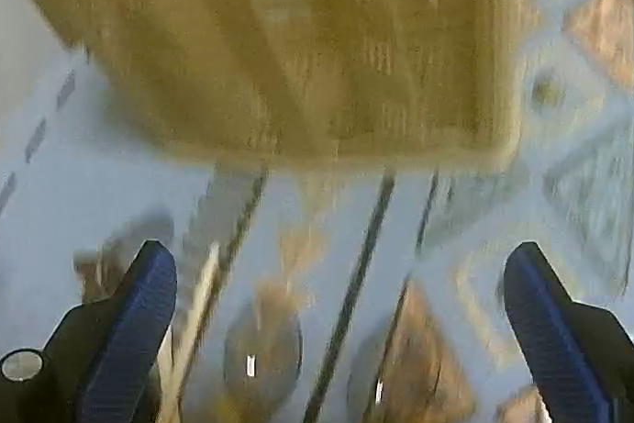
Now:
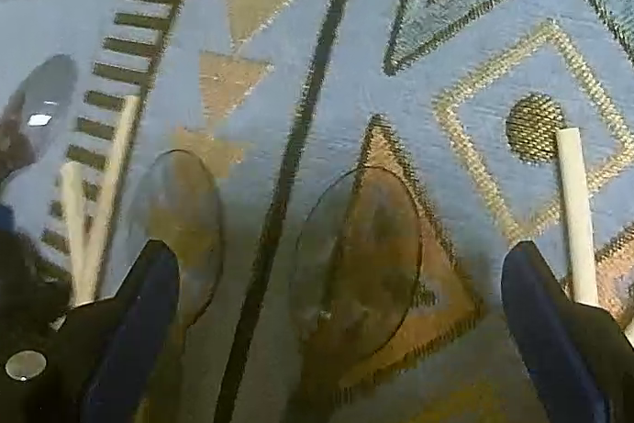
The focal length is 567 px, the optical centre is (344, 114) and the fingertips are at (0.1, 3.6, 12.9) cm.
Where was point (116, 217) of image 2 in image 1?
[201, 337]
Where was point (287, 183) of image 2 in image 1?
[345, 323]
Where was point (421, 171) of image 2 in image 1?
[439, 314]
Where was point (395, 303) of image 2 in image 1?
[419, 403]
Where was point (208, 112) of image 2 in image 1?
[286, 268]
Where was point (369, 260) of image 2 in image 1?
[402, 374]
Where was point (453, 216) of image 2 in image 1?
[460, 345]
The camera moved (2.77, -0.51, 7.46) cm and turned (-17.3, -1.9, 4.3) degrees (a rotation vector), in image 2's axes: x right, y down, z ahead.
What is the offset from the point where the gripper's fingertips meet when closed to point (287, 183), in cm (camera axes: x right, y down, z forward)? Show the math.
Match in image 1: (345, 323)
Lens distortion: small
With the camera's turn undone = (345, 323) rotated by (17.3, 1.9, -4.3) degrees = (372, 142)
Disparity in x = 372 - 287 = 85 px
Pixels from centre = 372 - 344 = 28 px
Depth = (focal length × move right - pixels from centre × move ahead) / disparity = (567 × 2.77 - 28 × 7.46) / 85 = (1570.59 - 208.88) / 85 = 1361.71 / 85 = 16.0 cm
Right of the camera = (x - centre x) × depth / focal length = (287 - 344) × 16.0 / 567 = -1.6 cm
Down from the camera = (y - centre y) × depth / focal length = (183 - 114) × 16.0 / 567 = 1.9 cm
Offset = (right, down, depth) - fingertips = (-1.6, 1.9, 16.0) - (0.1, 3.6, 12.9) = (-1.7, -1.7, 3.1) cm
Between the fingers? no
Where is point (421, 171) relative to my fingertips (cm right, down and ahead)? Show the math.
Match in image 1: (439, 314)
Lens distortion: too large to triangulate
Depth ≈ 15.0 cm
Right of the camera = (x - centre x) × depth / focal length = (421 - 344) × 15.0 / 567 = 2.0 cm
Down from the camera = (y - centre y) × depth / focal length = (171 - 114) × 15.0 / 567 = 1.5 cm
Offset = (right, down, depth) - fingertips = (2.0, 1.5, 15.0) - (0.1, 3.6, 12.9) = (1.9, -2.1, 2.1) cm
Between the fingers? no
